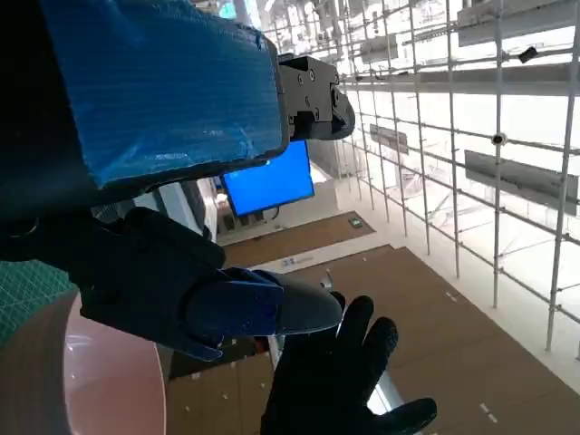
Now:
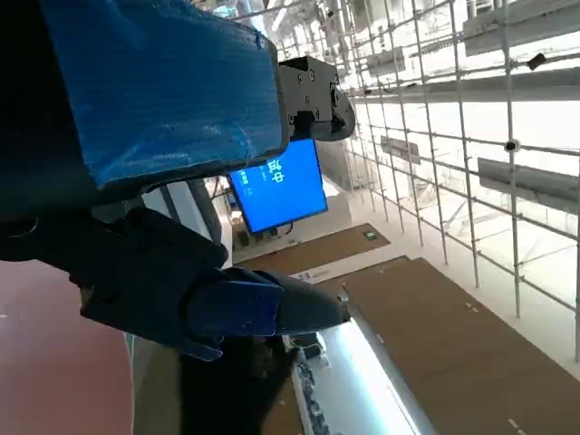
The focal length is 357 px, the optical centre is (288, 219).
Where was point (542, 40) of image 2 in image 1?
[534, 33]
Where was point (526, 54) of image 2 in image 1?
[518, 48]
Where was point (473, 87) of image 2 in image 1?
[464, 78]
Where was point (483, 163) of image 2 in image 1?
[470, 155]
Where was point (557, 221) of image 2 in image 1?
[538, 215]
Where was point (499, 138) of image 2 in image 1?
[487, 131]
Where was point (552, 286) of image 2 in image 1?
[529, 279]
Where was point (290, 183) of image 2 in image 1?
[278, 169]
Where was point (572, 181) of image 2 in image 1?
[554, 177]
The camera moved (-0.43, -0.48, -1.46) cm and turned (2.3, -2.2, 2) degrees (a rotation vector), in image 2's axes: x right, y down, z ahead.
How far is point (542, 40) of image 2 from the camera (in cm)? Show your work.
Same point in image 1: (534, 33)
Lens distortion: small
Without the rotation = (534, 33) rotated by (-2.3, 2.2, -2) degrees = (543, 37)
Shift in y = 37 - 40 = -3 px, too small to triangulate
Estimated depth ≈ 220.6 cm
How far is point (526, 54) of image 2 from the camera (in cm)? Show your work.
Same point in image 1: (518, 48)
Lens distortion: small
Without the rotation = (518, 48) rotated by (-2.3, 2.2, -2) degrees = (527, 53)
Shift in x = 527 - 526 = 1 px, too small to triangulate
Estimated depth ≈ 236.5 cm
